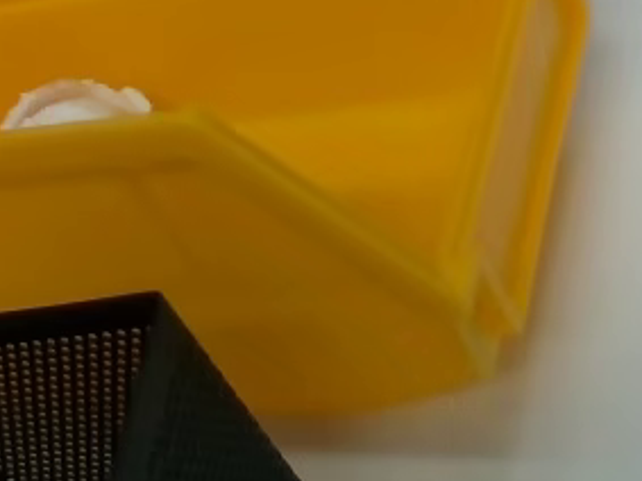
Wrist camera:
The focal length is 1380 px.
Operator: Estimate the distance between the camera and the yellow can at pixel (x=191, y=137). (in centimetres)
Robot: 26.5 centimeters.
Operator: camera to pixel (x=230, y=239) distance pls
(in centimetres)
Robot: 29.6 centimeters.
Operator: Say which is more distant from the camera: pixel (x=225, y=355) or pixel (x=296, y=3).
Robot: Pixel (x=296, y=3).
